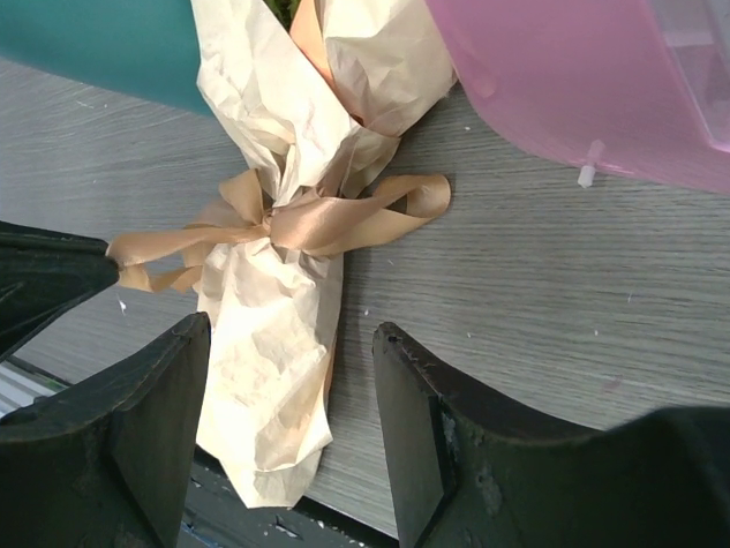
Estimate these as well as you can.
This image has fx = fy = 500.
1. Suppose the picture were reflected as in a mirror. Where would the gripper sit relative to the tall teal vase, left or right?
left
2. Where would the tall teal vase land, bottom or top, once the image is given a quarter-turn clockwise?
top
